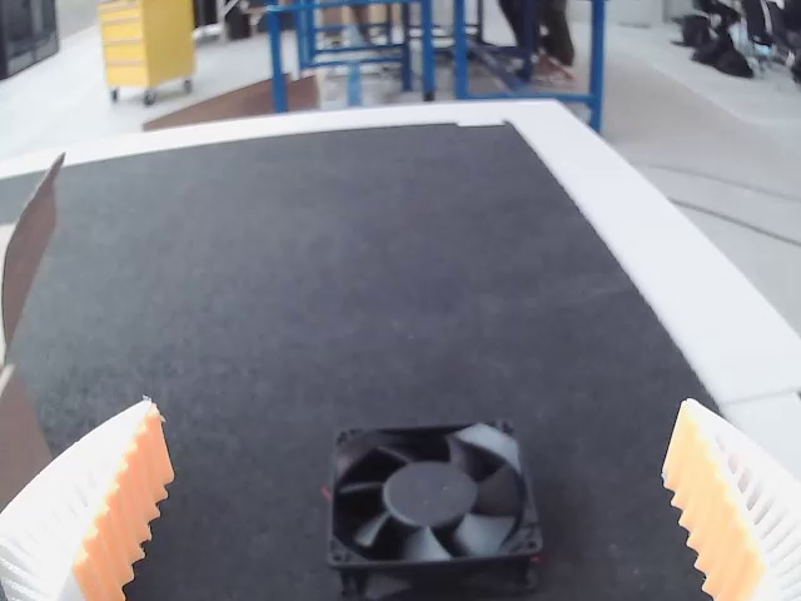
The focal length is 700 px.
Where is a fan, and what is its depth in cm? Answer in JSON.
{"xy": [429, 500], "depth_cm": 31.0}
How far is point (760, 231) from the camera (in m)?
2.619
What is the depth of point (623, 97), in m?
4.554
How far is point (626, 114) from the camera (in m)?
4.126
